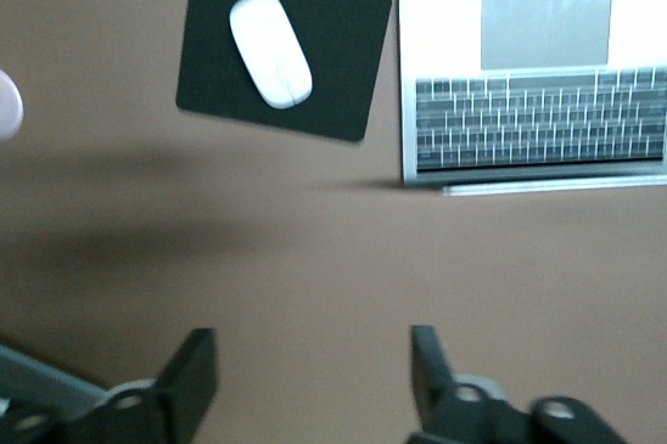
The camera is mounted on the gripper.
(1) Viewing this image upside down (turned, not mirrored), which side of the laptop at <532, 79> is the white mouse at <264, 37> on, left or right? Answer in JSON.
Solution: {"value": "right"}
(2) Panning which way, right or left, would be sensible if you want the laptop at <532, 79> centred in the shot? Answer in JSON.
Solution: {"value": "right"}
